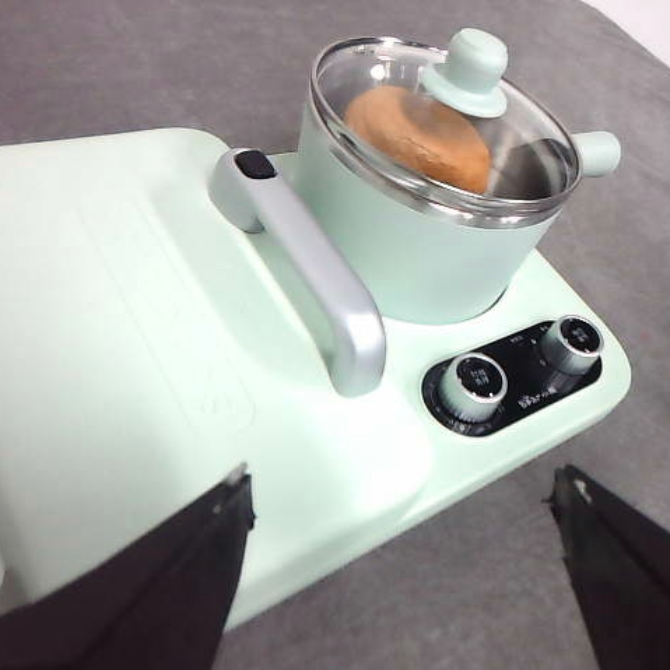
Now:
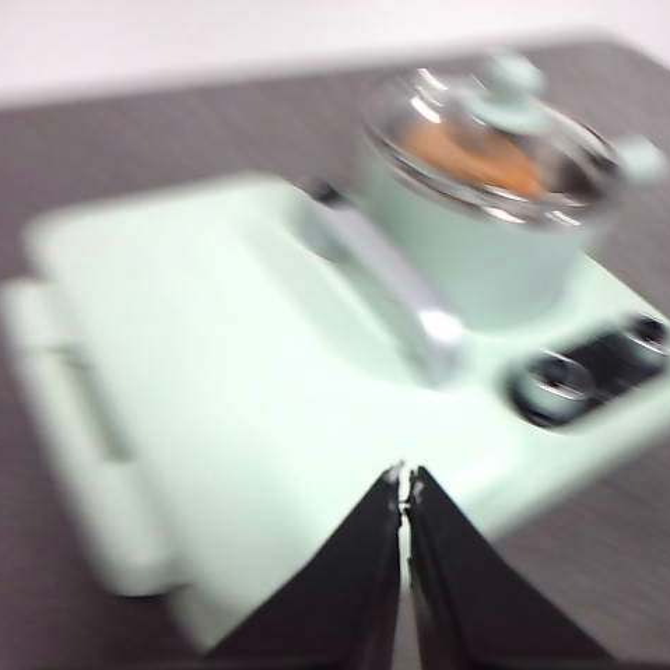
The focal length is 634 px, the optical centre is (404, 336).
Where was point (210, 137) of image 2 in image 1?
[138, 60]
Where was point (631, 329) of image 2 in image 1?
[561, 330]
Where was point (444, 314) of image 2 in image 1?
[367, 317]
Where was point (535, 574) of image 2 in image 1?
[436, 575]
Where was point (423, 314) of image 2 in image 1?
[344, 315]
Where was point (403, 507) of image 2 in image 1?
on the gripper
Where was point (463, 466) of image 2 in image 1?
[371, 480]
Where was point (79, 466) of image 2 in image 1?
out of view
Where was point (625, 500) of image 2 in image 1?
[534, 501]
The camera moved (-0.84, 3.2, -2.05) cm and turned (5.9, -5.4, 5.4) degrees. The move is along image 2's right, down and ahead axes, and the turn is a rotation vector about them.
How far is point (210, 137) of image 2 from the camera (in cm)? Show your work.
Same point in image 1: (138, 60)
Lens distortion: small
With the camera's turn undone = (138, 60) rotated by (-5.9, 5.4, -5.4) degrees = (194, 164)
Disparity in y = 164 - 137 = 27 px
Pixels from centre = 164 - 336 = -172 px
Depth = (focal length × move down - pixels from centre × move ahead) / disparity = (634 × 3.2 - (-172) × (-2.05)) / 27 = (2028.8 - 352.6) / 27 = 1676.2 / 27 = 62.1 cm
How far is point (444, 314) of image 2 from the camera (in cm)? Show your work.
Same point in image 1: (367, 317)
Lens distortion: small
With the camera's turn undone = (367, 317) rotated by (-5.9, 5.4, -5.4) degrees = (428, 383)
Disparity in y = 383 - 314 = 69 px
Pixels from centre = 383 - 336 = 47 px
Depth = (focal length × move down - pixels from centre × move ahead) / disparity = (634 × 3.2 - 47 × (-2.05)) / 69 = (2028.8 - (-96.35)) / 69 = 2125.15 / 69 = 30.8 cm
